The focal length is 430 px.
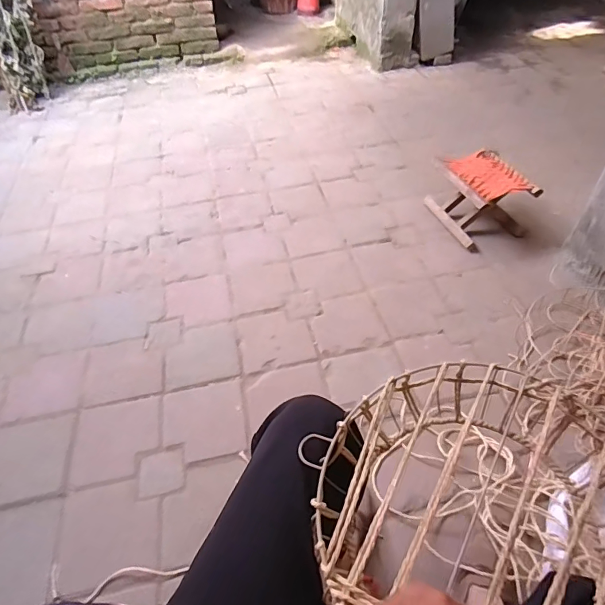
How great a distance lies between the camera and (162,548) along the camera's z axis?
2.712 ft

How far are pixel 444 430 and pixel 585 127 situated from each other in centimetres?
170.6

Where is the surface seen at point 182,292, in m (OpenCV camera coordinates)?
(-0.376, -0.032, 1.351)

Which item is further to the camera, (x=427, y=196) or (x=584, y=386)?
(x=427, y=196)

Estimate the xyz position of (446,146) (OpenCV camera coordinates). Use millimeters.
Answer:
(638, -688, 1901)

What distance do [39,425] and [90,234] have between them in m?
0.769

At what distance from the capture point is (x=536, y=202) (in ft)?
5.111

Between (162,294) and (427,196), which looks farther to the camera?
(427,196)

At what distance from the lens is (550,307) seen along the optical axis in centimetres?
126.9

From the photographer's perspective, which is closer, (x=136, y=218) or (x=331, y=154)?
(x=136, y=218)

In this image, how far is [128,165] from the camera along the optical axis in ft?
6.346

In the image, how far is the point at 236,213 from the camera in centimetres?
162.2

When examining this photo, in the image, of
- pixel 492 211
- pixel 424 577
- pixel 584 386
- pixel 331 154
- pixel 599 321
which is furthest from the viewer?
pixel 331 154

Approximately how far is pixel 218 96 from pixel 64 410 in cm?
194.3

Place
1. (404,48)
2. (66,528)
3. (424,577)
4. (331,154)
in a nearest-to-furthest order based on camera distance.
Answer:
(424,577) → (66,528) → (331,154) → (404,48)

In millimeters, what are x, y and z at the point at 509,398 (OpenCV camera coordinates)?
(479, 223, 996)

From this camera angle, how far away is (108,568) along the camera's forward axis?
0.798 meters

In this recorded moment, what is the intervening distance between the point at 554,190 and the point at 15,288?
74.73 inches

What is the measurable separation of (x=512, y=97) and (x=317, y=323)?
1.867 meters

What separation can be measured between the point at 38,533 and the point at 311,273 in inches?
36.92

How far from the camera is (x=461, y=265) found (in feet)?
4.441

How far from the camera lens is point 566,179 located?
158.1 cm

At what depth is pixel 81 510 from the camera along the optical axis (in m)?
0.896
